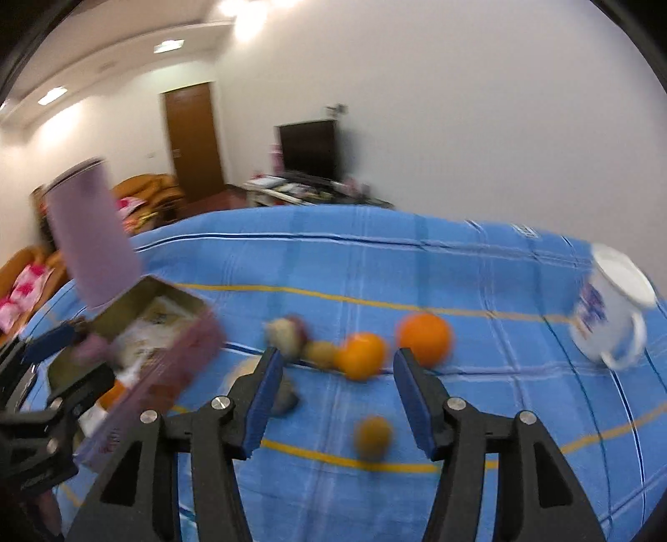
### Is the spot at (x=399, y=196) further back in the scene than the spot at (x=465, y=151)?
yes

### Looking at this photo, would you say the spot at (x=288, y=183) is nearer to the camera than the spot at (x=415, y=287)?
no

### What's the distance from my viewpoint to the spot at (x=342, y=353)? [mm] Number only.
193

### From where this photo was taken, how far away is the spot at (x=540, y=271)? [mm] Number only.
238

